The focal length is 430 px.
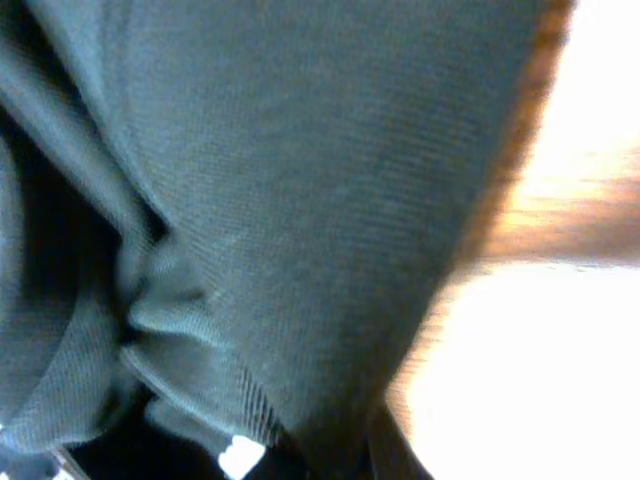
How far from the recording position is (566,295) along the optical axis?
83 millimetres

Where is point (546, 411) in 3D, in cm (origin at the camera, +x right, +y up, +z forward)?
(5.4, -4.1, 10.1)

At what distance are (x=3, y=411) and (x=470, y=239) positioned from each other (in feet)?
0.464

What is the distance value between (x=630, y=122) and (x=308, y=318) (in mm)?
64

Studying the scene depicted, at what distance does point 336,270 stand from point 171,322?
0.192 feet

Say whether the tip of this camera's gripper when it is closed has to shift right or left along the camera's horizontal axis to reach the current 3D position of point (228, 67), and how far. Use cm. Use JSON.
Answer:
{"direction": "left", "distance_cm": 2.1}

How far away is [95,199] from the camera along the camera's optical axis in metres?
0.127

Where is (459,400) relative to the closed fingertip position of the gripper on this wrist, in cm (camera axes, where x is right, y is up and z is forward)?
(3.4, -0.9, 2.2)

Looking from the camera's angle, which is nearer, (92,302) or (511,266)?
(511,266)

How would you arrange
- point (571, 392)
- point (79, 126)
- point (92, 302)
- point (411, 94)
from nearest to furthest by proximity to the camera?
point (411, 94)
point (571, 392)
point (79, 126)
point (92, 302)

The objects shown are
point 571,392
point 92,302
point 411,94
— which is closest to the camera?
point 411,94

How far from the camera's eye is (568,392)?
0.310 feet

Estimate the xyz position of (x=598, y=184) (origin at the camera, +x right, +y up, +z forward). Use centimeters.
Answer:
(4.7, 0.9, 7.1)

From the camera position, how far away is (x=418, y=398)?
126 mm

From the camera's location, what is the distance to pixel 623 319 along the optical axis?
3.15 inches

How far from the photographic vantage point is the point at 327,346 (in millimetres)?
84

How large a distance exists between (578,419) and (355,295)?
63 millimetres

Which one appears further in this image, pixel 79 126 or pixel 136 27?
pixel 79 126

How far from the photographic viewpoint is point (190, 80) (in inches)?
3.40

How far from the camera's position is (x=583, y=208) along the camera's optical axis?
0.074m

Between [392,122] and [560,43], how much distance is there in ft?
0.092

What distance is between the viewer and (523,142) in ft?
0.236

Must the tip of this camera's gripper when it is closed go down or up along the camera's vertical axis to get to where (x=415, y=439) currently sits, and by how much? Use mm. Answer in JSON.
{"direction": "down", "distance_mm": 29}

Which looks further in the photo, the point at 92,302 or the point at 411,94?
the point at 92,302

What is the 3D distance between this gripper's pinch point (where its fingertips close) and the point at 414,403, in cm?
4.4

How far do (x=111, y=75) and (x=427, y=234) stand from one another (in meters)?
0.077

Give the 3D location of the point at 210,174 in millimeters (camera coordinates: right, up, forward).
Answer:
(-23, 14, 91)
